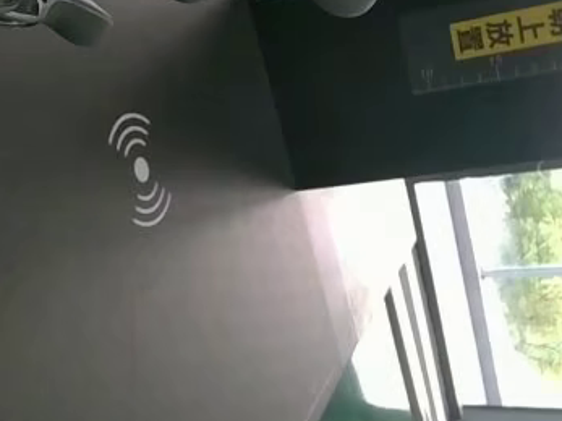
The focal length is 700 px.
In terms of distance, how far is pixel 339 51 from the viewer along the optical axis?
0.44 m

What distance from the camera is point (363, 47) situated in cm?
42.9

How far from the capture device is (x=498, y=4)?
1.287ft

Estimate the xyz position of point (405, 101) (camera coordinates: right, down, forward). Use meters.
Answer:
(0.074, -0.067, 0.434)

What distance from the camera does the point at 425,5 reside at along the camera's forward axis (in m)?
0.41

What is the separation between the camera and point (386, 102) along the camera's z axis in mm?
439

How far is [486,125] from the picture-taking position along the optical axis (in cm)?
42.0

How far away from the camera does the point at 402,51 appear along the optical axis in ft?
1.38

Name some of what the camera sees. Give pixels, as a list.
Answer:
- plate (122, 306)

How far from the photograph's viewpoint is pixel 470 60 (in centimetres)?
40.8
